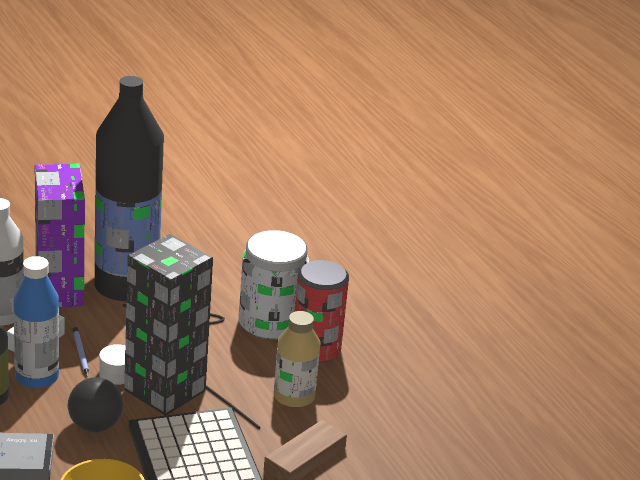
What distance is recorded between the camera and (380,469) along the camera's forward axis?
6.564 ft

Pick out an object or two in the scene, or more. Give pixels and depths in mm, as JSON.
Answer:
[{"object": "can", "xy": [324, 303], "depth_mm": 2119}, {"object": "bottle", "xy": [297, 362], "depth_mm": 2053}]

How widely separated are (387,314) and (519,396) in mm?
235

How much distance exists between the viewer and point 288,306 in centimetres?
218.0

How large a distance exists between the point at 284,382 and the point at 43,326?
305 millimetres

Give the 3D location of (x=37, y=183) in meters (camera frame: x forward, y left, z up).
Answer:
(2.171, 0.368, 0.074)

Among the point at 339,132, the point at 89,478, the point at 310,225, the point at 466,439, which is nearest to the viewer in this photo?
the point at 89,478

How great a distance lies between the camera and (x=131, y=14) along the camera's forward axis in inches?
119.38

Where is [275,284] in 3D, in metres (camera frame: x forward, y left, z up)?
(2.155, 0.058, -0.058)

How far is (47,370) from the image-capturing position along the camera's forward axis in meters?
2.072

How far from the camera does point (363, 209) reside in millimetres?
2513

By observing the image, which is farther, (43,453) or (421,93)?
(421,93)

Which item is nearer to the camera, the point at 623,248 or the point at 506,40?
the point at 623,248

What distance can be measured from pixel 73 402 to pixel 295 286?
347mm

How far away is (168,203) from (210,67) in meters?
0.465

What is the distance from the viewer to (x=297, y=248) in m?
2.174

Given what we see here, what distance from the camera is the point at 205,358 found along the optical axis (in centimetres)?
207.1

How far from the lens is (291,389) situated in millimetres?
2076
